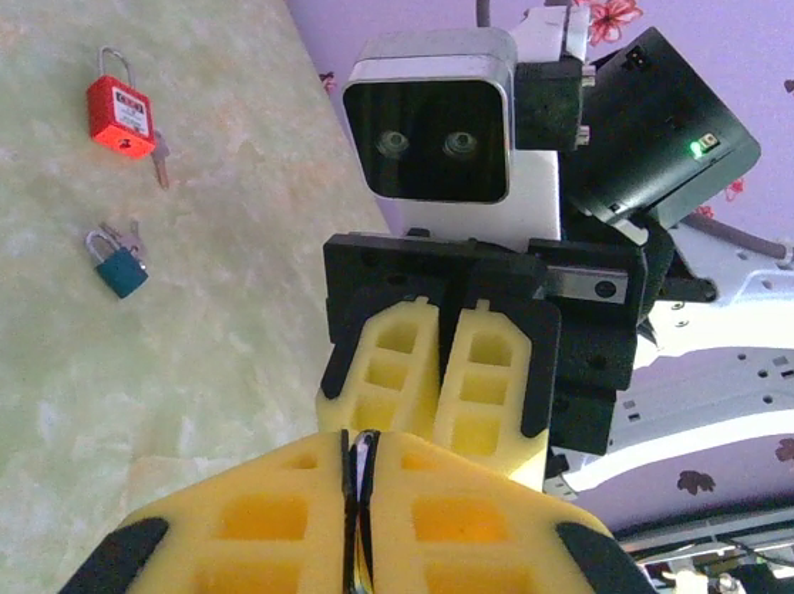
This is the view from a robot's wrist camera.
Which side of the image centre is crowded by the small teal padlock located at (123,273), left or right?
left
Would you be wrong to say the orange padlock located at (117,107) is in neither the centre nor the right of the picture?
no
